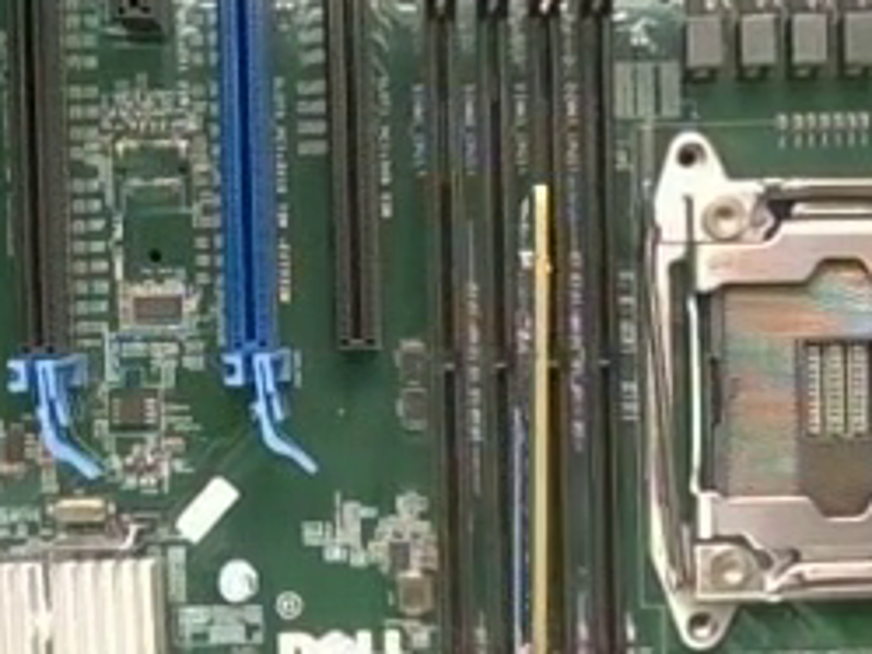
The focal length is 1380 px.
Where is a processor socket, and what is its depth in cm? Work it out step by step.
Pixel: (835, 393)
Edges: (829, 179), (840, 599)
Span in the image = √((840 − 829)² + (599 − 179)²) = 420 px
Actual span ≈ 8.4 cm
Depth = focal length × actual span / span in the image = 1380 × 8.4 / 420 = 27.6 cm
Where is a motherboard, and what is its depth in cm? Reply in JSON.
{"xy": [485, 288], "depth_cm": 27.4}
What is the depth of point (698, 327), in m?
0.275
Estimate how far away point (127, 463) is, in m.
0.276
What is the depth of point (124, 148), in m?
0.274
